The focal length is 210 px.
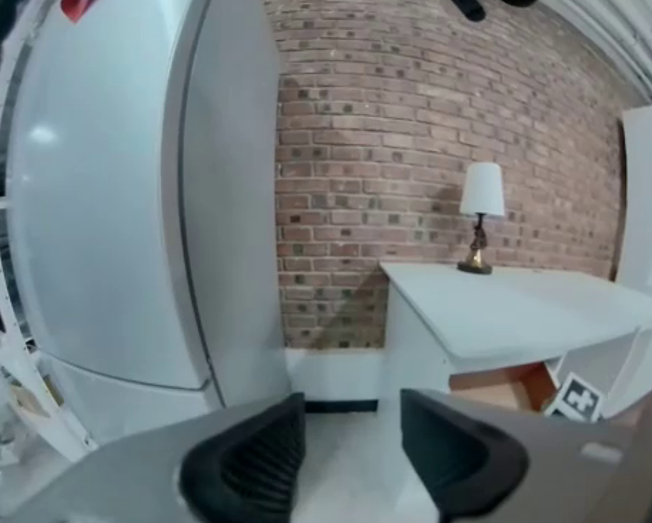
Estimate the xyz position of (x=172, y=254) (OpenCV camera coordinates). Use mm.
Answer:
(-171, -11, 218)

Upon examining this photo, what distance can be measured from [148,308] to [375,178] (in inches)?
28.97

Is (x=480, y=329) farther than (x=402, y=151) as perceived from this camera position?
No

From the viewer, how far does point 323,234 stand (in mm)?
780

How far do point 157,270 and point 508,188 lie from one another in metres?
1.119

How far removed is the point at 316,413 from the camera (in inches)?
34.78

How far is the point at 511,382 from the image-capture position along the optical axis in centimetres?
36.8

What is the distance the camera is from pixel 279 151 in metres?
0.732

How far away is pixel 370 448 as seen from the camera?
26.94 inches

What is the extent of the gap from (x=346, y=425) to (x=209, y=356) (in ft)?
2.760

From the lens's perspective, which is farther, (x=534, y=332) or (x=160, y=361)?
(x=534, y=332)

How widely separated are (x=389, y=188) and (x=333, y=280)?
393mm

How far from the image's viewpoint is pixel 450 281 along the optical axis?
0.546 meters

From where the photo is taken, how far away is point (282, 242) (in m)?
0.791

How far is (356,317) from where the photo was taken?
834mm

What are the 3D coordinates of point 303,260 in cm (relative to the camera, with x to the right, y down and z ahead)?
(-8.2, -0.6, 80.0)

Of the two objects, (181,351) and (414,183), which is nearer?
(181,351)

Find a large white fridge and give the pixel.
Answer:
[120, 210]
